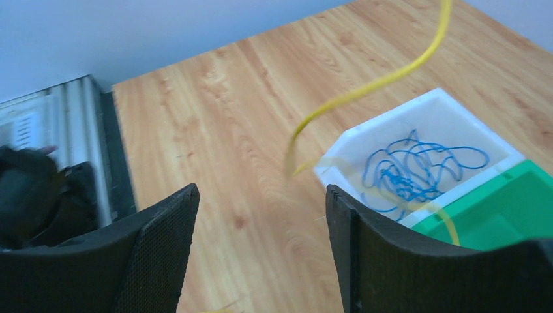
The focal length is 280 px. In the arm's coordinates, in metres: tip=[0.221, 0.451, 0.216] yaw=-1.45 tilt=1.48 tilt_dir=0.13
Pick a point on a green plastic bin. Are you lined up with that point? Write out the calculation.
Green plastic bin: pixel (501, 214)
Where the gripper would land, going straight down: (278, 274)
Gap right in the image ≈ 0.264 m
Gap up in the image ≈ 0.062 m
Image right, in the arm's axes = (cos(yaw), sin(yaw)) = (cos(-1.45), sin(-1.45)) = (0.121, -0.993)
Image up, in the arm's axes = (-sin(yaw), cos(yaw)) = (0.993, 0.121)
Move = gap right × image right + gap up × image up = 0.264 × (0.121, -0.993) + 0.062 × (0.993, 0.121) = (0.094, -0.255) m
New position = tip + move = (0.221, 0.451) + (0.094, -0.255) = (0.315, 0.196) m
Length of the move = √(0.094² + (-0.255)²) = 0.272 m
Lined up (within 0.02 m)? 0.272 ≥ 0.02, so no
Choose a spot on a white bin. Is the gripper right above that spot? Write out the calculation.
White bin: pixel (432, 114)
Where the gripper would land, going straight down: (278, 274)
Gap right in the image ≈ 0.199 m
Gap up in the image ≈ 0.175 m
Image right, in the arm's axes = (cos(yaw), sin(yaw)) = (cos(-1.45), sin(-1.45)) = (0.121, -0.993)
Image up, in the arm's axes = (-sin(yaw), cos(yaw)) = (0.993, 0.121)
Move = gap right × image right + gap up × image up = 0.199 × (0.121, -0.993) + 0.175 × (0.993, 0.121) = (0.198, -0.176) m
New position = tip + move = (0.221, 0.451) + (0.198, -0.176) = (0.419, 0.275) m
Length of the move = √(0.198² + (-0.176)²) = 0.265 m
Lined up (within 0.02 m)? 0.265 ≥ 0.02, so no
